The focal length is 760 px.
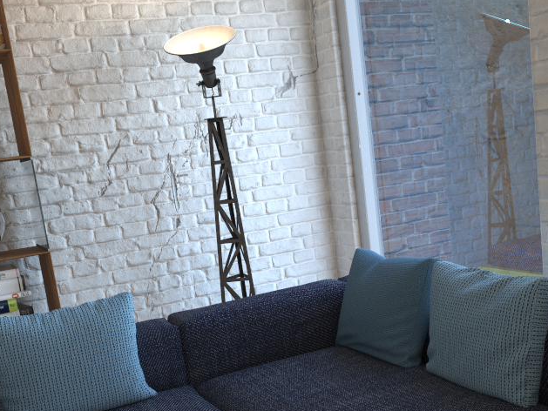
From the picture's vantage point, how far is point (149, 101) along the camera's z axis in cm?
386

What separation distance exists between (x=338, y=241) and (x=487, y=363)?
2056 millimetres

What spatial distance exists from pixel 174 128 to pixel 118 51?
1.46ft

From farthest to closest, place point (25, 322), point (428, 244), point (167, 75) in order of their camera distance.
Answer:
point (167, 75) → point (428, 244) → point (25, 322)

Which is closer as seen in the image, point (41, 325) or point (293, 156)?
point (41, 325)

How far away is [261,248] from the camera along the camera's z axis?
4126mm

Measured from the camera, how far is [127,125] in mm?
3817

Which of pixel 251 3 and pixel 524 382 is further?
pixel 251 3

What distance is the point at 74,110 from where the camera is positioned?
371cm

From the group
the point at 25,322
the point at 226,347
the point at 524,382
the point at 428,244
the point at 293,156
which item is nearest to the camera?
the point at 524,382

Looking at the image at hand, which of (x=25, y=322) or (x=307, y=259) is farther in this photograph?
(x=307, y=259)

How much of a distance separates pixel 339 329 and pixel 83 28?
188cm

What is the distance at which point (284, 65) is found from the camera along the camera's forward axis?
13.7ft

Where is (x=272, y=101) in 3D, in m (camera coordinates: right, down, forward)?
(-0.01, -0.54, 4.14)

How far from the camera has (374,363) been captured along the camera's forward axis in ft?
9.02

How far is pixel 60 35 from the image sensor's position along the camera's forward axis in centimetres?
369

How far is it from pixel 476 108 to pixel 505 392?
1.42 m

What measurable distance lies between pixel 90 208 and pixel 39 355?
4.30ft

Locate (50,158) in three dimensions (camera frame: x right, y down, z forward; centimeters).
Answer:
(-105, -21, 367)

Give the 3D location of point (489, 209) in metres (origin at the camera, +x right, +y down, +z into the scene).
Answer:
(0.91, 0.02, 3.22)

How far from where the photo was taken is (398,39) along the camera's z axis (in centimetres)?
366

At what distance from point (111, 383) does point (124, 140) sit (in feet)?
5.03

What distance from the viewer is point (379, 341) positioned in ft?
9.04
